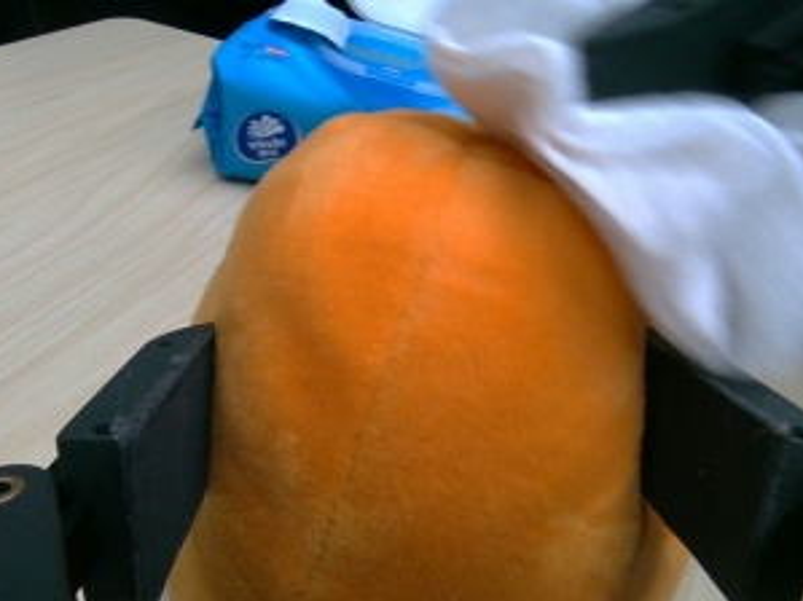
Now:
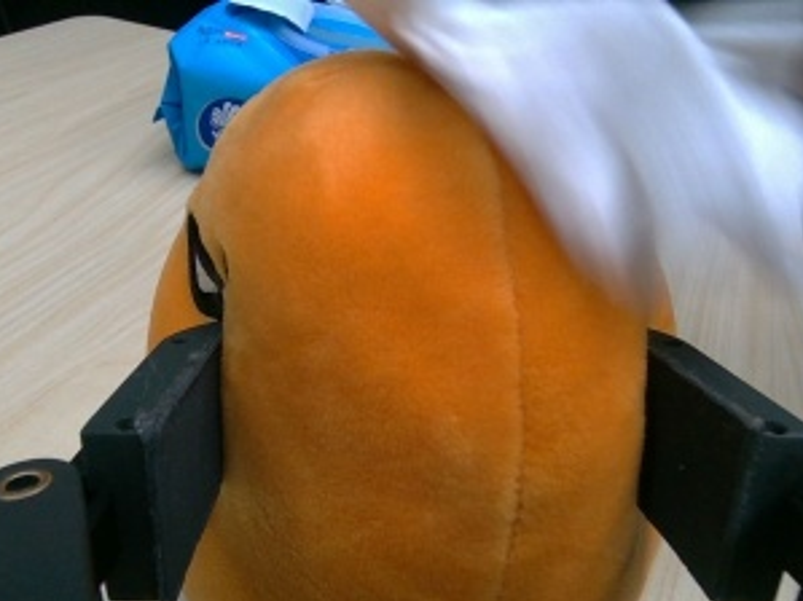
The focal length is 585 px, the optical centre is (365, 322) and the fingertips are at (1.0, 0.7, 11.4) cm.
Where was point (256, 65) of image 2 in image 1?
[295, 81]
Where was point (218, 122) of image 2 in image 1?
[256, 133]
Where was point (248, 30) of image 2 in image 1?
[288, 47]
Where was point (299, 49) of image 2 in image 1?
[338, 67]
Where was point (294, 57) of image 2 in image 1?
[333, 76]
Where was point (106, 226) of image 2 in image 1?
[146, 229]
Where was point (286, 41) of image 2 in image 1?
[324, 58]
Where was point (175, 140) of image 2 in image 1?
[213, 149]
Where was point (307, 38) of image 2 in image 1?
[345, 57]
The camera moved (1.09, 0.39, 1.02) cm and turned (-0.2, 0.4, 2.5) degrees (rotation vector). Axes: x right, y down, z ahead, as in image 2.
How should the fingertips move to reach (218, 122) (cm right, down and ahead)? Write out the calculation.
Same point in image 1: (256, 133)
Lens distortion: small
With the camera's turn undone = (256, 133) rotated by (0.2, -0.4, -2.5) degrees = (243, 136)
Shift in x = 243 − 218 = 25 px
Pixels from centre = 243 − 365 = -122 px
Depth = (focal length × move right − pixels from centre × move ahead) / shift = (585 × 1.09 − (-122) × 1.02) / 25 = (637.65 − (-124.44)) / 25 = 762.09 / 25 = 30.5 cm
Right of the camera = (x − centre x) × depth / focal length = (218 − 365) × 30.5 / 585 = -7.7 cm
Down from the camera = (y − centre y) × depth / focal length = (122 − 322) × 30.5 / 585 = -10.4 cm
From the fingertips = (right, down, depth) − fingertips = (-7.7, -10.4, 30.5) − (1.0, 0.7, 11.4) = (-8.7, -11.1, 19.1) cm
Between the fingers? no
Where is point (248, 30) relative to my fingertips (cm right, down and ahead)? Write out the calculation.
Same point in image 1: (288, 47)
Lens distortion: small
With the camera's turn undone = (288, 47) rotated by (0.2, -0.4, -2.5) degrees = (272, 48)
Shift in x = 272 − 248 = 24 px
Pixels from centre = 272 − 365 = -93 px
Depth = (focal length × move right − pixels from centre × move ahead) / shift = (585 × 1.09 − (-93) × 1.02) / 24 = (637.65 − (-94.86)) / 24 = 732.51 / 24 = 30.5 cm
Right of the camera = (x − centre x) × depth / focal length = (248 − 365) × 30.5 / 585 = -6.1 cm
Down from the camera = (y − centre y) × depth / focal length = (30 − 322) × 30.5 / 585 = -15.2 cm
From the fingertips = (right, down, depth) − fingertips = (-6.1, -15.2, 30.5) − (1.0, 0.7, 11.4) = (-7.1, -15.9, 19.1) cm
Between the fingers? no
